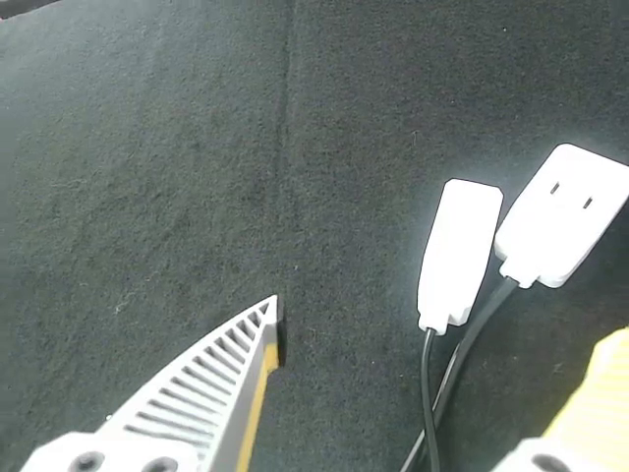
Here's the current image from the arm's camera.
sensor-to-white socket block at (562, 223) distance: 165 mm
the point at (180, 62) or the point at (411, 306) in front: the point at (411, 306)
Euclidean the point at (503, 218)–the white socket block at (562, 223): 30 mm
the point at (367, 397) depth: 173 mm
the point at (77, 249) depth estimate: 251 mm
